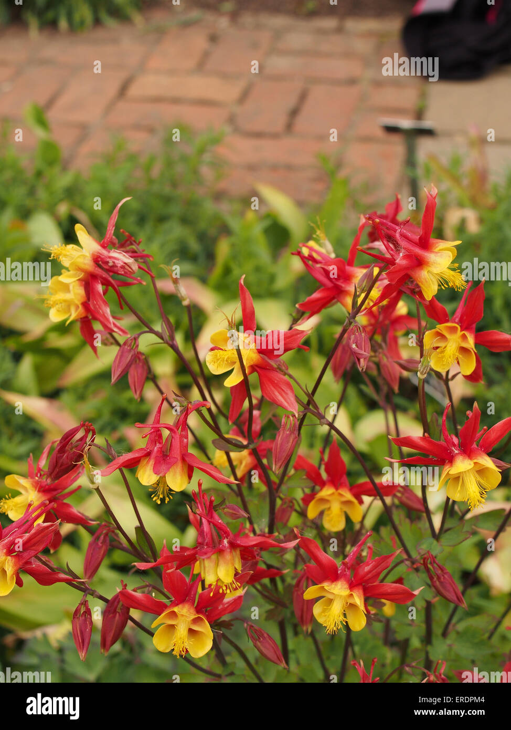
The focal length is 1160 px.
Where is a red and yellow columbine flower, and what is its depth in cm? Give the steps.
Position in the image: (218, 550)
Edges: (136, 563), (294, 545)
Apparent span = sqrt((294 - 136)^2 + (563 - 545)^2) = 159 px
Actual span: about 6.0 cm
Depth = focal length * actual span / apparent span = 1160 * 6.0 / 159 = 43.8 cm
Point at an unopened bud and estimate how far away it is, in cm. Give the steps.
Position in the image: (114, 622)
Edges: (105, 653), (123, 582)
Apparent span = sqrt((123 - 105)^2 + (653 - 582)^2) = 73 px
Actual span: about 2.9 cm
Depth = focal length * actual span / apparent span = 1160 * 2.9 / 73 = 46.1 cm
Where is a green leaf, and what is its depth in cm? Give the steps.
Position in the image: (284, 211)
Edges: (260, 183), (305, 237)
Apparent span = sqrt((305 - 260)^2 + (237 - 183)^2) = 70 px
Actual span: about 4.9 cm
Depth = focal length * actual span / apparent span = 1160 * 4.9 / 70 = 81.2 cm
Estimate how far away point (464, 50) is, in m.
1.072
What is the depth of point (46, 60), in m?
1.155
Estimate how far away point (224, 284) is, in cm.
80.0
